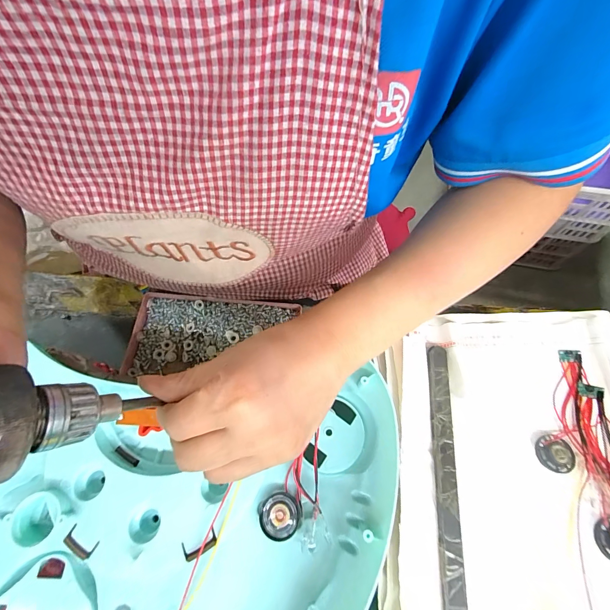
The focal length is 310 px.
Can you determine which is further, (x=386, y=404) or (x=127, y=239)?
(x=386, y=404)

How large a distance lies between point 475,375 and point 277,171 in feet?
0.814

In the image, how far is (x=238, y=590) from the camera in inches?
8.14

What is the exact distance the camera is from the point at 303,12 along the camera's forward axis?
4.30 inches

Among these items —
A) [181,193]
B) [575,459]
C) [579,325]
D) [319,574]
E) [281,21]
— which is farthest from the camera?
[579,325]

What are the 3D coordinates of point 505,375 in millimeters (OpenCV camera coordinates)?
(183, 64, 281)

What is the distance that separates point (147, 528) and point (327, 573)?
0.130 meters

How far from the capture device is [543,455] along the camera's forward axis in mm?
252

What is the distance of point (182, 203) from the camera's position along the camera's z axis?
162 millimetres

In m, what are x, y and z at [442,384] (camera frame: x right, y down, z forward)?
(0.124, 0.072, 0.280)

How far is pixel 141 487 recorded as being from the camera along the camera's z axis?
0.759 feet

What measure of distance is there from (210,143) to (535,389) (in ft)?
1.040

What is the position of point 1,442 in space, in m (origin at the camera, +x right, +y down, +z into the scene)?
(-0.100, 0.045, 0.107)

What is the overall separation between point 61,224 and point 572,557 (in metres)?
0.406

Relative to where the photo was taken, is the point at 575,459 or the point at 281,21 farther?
the point at 575,459

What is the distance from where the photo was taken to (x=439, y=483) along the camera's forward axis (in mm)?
248

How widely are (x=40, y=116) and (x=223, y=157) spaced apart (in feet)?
0.241

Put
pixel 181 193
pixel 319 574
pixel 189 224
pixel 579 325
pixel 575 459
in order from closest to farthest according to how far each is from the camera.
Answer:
pixel 181 193, pixel 189 224, pixel 319 574, pixel 575 459, pixel 579 325

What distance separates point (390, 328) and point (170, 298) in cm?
23.3

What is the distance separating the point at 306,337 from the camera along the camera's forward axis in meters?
0.181

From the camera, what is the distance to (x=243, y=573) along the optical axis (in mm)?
210

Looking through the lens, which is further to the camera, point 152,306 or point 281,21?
point 152,306

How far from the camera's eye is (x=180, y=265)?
23.0cm
